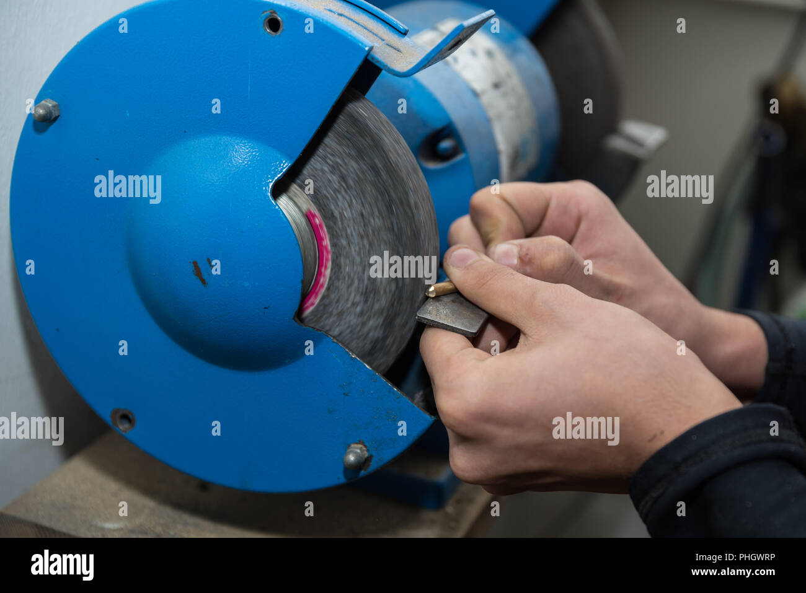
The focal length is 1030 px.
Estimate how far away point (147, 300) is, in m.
0.482
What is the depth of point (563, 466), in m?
0.449
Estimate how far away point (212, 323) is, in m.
0.465
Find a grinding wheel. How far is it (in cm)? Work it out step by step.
Location: (360, 228)
Edge pixels: (348, 88), (375, 369)
Size in pixels = √((375 − 348)² + (369 − 88)²) = 282 px
Physical size ≈ 12.9 cm
Distance from the camera = focal length × physical size ÷ size in pixels = 1030 × 12.9 ÷ 282 = 47.1 cm
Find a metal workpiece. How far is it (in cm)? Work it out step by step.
Location: (453, 314)
Edge pixels: (420, 308), (485, 321)
Size in pixels = √((485 − 420)² + (321 − 308)²) = 66 px
Physical size ≈ 3.1 cm
Distance from the camera = focal length × physical size ÷ size in pixels = 1030 × 3.1 ÷ 66 = 48.4 cm
